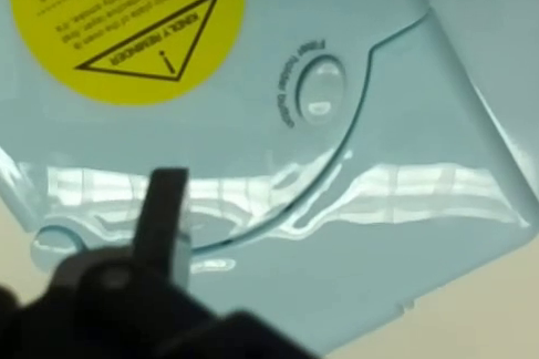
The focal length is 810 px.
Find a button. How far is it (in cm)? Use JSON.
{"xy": [324, 80], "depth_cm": 22.4}
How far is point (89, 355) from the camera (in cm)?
11.2
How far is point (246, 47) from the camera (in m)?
0.22
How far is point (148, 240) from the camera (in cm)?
12.8
